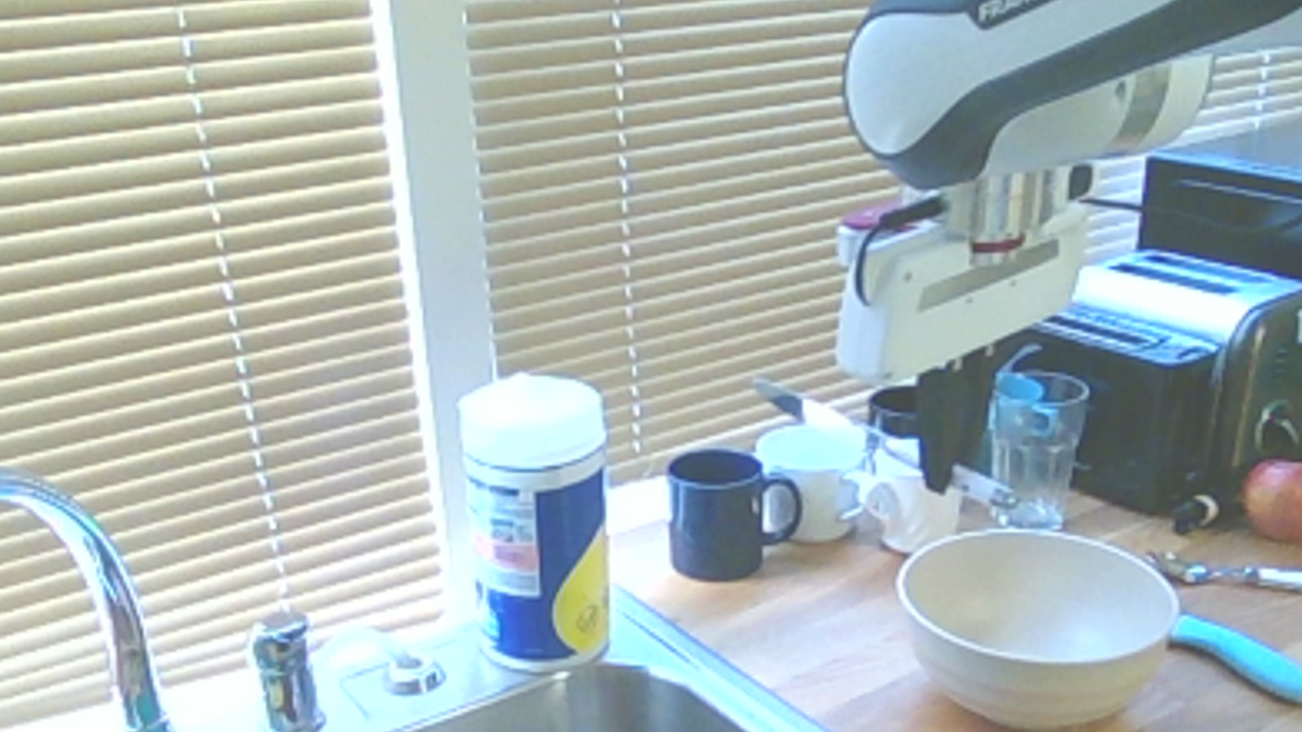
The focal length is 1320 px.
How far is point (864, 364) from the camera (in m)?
0.737
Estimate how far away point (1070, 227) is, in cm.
80.6
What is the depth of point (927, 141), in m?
0.596
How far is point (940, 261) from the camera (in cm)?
73.8
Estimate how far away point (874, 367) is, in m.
0.734
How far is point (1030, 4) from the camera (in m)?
0.529
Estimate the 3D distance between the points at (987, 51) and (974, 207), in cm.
18.1
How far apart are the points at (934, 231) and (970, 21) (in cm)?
19.9
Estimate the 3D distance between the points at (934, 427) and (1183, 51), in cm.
34.9
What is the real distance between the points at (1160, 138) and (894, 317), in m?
0.159
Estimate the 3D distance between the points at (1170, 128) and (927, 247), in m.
0.137
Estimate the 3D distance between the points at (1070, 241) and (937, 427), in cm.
14.0
